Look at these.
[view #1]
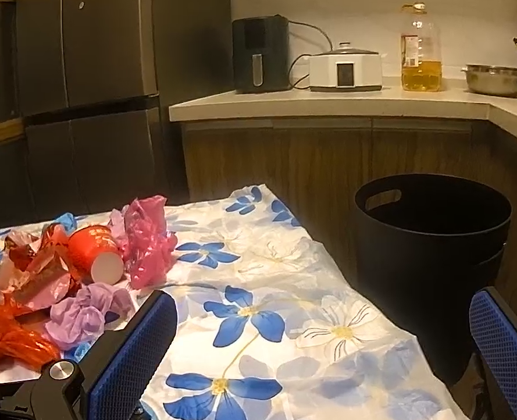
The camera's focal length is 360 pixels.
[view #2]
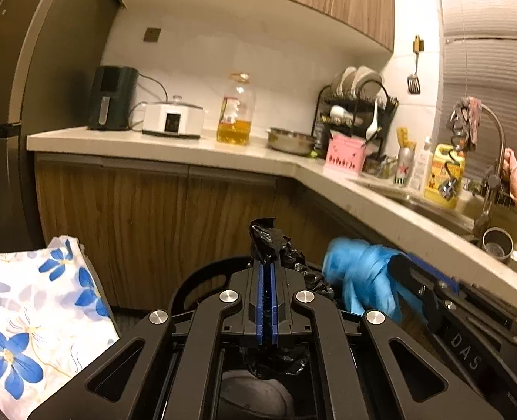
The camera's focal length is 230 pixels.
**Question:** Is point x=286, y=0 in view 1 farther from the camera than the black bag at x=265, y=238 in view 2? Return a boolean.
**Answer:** True

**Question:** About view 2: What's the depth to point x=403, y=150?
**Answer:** ~82.0 cm.

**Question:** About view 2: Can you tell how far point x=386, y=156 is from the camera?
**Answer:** ~95.0 cm.

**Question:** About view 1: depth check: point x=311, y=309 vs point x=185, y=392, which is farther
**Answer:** Point x=311, y=309.

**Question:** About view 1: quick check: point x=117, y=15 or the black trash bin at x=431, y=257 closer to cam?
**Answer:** The black trash bin at x=431, y=257.

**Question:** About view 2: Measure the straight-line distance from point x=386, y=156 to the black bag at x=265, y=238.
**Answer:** ~106.8 cm.

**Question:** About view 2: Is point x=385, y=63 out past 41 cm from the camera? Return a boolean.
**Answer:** True

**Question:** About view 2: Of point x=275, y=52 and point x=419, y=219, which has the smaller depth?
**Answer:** Point x=419, y=219.

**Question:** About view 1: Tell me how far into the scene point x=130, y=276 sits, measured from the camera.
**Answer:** ~42.6 cm.

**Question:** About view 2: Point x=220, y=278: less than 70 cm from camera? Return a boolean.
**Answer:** True

